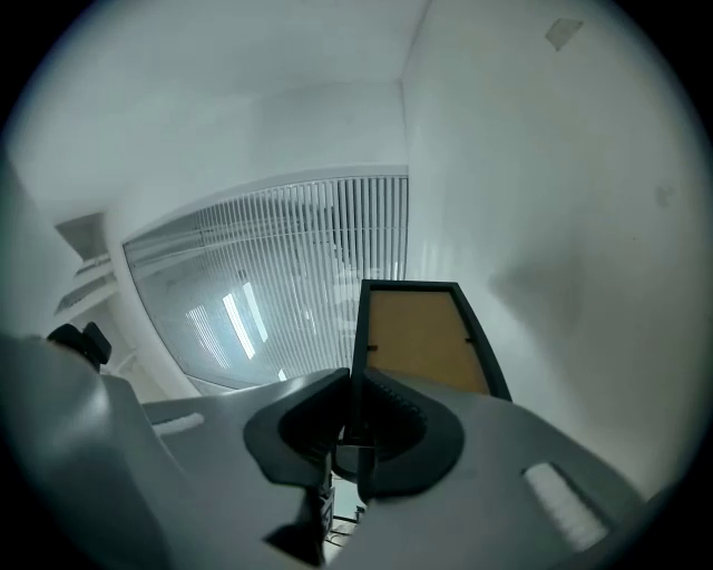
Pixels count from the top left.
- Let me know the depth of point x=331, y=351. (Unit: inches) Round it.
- I'd say 30 in.
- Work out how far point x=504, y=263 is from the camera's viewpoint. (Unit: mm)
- 133 mm, roughly.
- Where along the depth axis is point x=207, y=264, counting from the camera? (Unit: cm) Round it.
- Roughly 60 cm.
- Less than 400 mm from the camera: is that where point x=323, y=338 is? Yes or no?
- no
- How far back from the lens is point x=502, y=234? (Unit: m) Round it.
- 0.13 m, roughly.
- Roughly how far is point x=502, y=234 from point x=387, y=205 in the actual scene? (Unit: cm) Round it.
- Looks like 42 cm.
